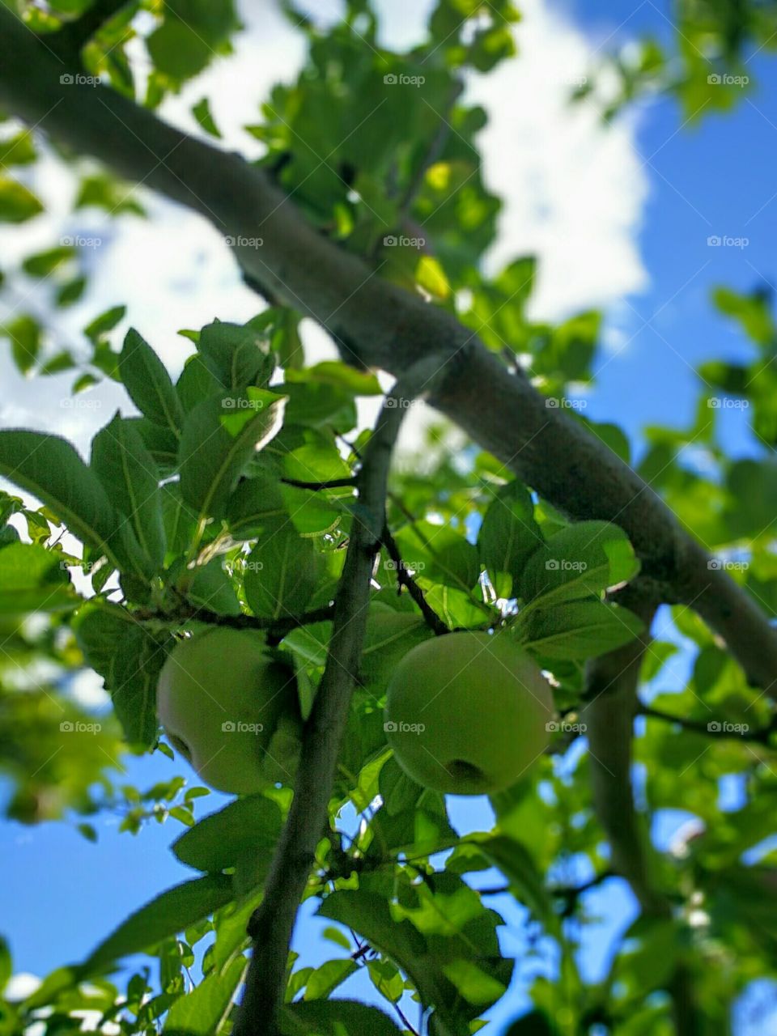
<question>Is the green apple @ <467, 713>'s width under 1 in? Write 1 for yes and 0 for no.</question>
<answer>0</answer>
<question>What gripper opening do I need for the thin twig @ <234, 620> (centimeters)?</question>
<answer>roughly 0.5 cm</answer>
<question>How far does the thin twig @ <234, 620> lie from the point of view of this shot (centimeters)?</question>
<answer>That's 49.2 cm.</answer>
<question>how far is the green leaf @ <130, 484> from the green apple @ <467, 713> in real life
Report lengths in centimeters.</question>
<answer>About 16.8 cm.</answer>
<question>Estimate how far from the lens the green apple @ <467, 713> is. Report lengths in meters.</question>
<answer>I'd estimate 0.466 m.</answer>
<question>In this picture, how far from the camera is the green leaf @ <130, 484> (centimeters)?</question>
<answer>Maybe 49.3 cm.</answer>
